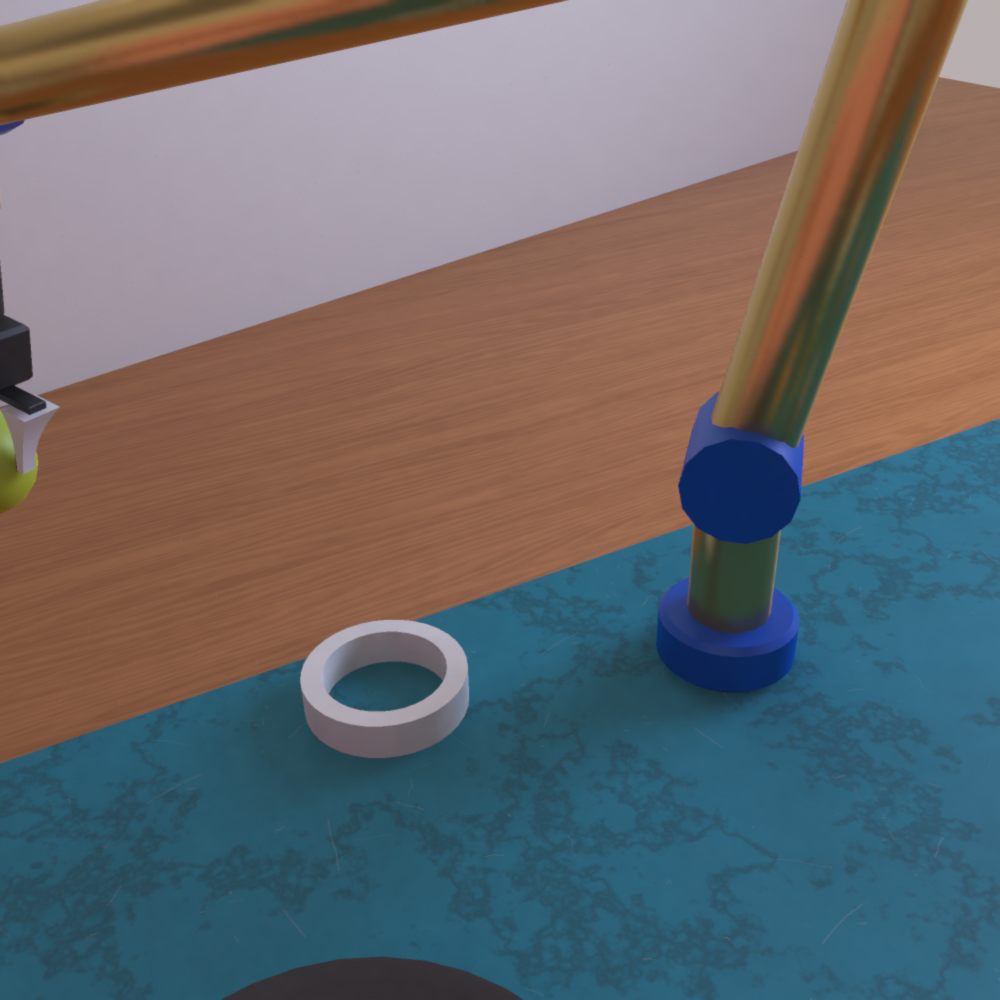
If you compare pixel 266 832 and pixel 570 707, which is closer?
pixel 266 832

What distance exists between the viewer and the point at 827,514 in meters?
0.865

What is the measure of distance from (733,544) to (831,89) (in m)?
0.253

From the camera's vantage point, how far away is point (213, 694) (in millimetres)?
697

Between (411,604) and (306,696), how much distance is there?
3.802ft

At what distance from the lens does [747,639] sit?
0.676m

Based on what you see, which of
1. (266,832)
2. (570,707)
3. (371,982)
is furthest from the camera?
(570,707)

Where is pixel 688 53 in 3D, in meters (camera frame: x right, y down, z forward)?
(0.626, -1.483, 3.705)

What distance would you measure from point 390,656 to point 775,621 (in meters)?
0.244

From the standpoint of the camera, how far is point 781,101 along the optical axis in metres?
4.171

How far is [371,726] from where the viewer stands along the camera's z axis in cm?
63.3

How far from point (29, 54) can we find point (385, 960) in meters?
0.509

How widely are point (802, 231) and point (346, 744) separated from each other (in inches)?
14.78

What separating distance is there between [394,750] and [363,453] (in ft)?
5.435

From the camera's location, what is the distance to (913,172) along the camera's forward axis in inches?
159.18

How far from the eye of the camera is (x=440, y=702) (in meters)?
0.649

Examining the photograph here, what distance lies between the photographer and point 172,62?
59.4 centimetres

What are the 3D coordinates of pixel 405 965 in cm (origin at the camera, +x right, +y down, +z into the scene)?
(-4.2, 20.9, 50.0)

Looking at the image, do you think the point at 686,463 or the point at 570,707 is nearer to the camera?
the point at 686,463

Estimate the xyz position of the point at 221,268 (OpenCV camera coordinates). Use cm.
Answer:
(-69.0, -57.4, 276.4)

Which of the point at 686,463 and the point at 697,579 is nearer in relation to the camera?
the point at 686,463

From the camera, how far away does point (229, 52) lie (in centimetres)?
58.5

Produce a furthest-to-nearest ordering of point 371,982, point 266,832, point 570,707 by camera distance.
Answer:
1. point 570,707
2. point 266,832
3. point 371,982
